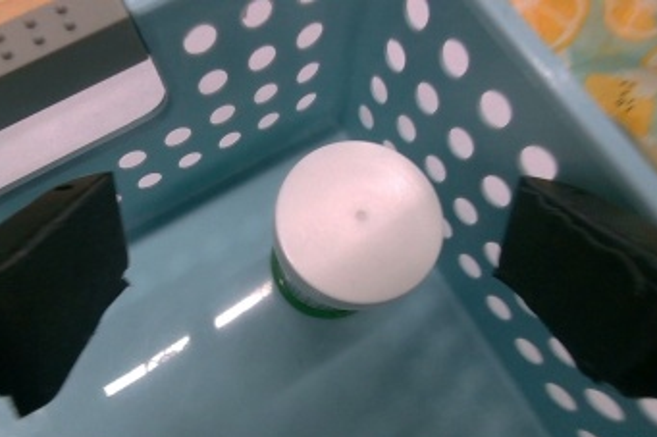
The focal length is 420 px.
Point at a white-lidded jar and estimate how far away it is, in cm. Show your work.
Position in the image: (355, 226)
Edges: (349, 140), (367, 303)
Size in the image = √((367 − 349)² + (303 − 140)²) = 164 px
Physical size ≈ 4.0 cm
Depth = focal length × physical size / size in the image = 420 × 4.0 / 164 = 10.2 cm
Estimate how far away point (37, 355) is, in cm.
6.4
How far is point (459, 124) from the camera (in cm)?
10.5
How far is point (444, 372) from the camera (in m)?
0.143
